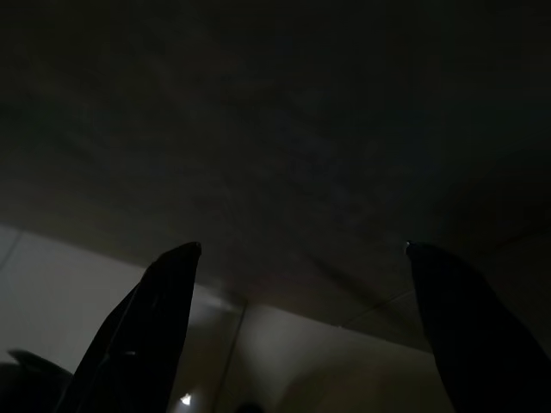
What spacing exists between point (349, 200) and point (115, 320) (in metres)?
0.083

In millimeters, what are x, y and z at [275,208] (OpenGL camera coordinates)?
(-1, -7, -153)

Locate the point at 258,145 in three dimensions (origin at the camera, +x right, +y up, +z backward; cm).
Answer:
(-0.6, 1.5, -10.8)

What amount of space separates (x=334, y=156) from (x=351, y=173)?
0.037ft

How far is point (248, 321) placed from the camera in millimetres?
676

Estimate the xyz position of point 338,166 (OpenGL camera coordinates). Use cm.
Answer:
(2.0, 0.9, -11.6)

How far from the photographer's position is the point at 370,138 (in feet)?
0.330

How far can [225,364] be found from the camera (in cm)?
66.1

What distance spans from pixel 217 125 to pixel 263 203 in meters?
0.048

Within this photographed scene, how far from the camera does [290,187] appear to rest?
12.8 centimetres

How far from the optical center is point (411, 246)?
0.345 feet

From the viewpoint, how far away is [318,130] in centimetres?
10.0

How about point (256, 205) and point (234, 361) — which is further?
point (234, 361)

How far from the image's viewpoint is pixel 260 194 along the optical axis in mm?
141

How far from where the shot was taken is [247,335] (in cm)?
68.1

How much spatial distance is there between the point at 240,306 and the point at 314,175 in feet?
1.998

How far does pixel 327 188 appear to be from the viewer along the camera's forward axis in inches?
4.91

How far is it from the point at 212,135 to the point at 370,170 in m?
0.054

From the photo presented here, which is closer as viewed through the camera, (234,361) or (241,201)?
(241,201)
